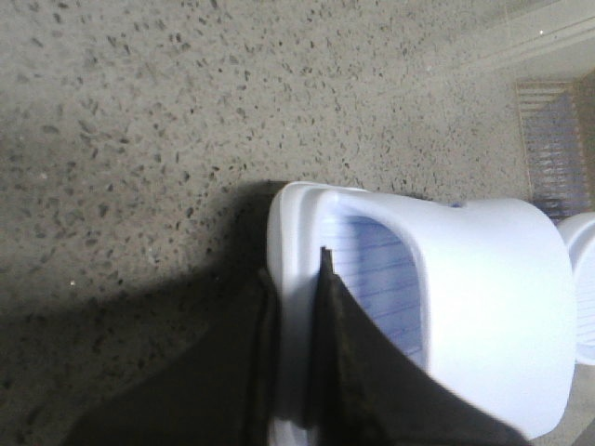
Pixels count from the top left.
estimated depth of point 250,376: 71 mm.
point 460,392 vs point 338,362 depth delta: 76 mm.
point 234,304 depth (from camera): 101 mm.
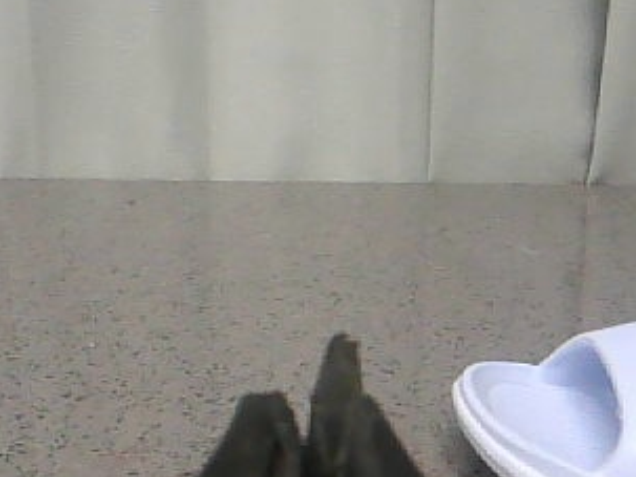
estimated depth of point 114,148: 752 mm.
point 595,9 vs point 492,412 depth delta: 380 mm.
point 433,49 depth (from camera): 731 mm.
